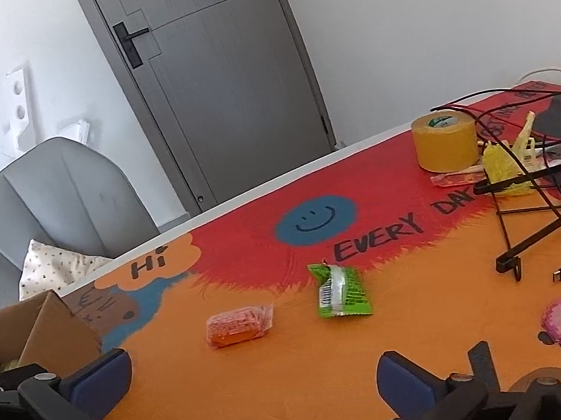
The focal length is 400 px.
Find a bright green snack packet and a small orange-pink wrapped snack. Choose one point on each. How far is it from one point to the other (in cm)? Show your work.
Bright green snack packet: pixel (340, 291), depth ≈ 31.2 cm
Small orange-pink wrapped snack: pixel (239, 325), depth ≈ 33.5 cm
Offset in the image plane ≈ 8.7 cm
Depth offset = 33.5 − 31.2 = 2.3 cm
Distance = √(offset in the image plane² + depth offset²) = √(8.7² + 2.3²) = 9.0 cm
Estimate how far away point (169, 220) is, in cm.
209.6
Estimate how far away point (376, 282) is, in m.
0.337
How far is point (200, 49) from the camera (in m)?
1.667
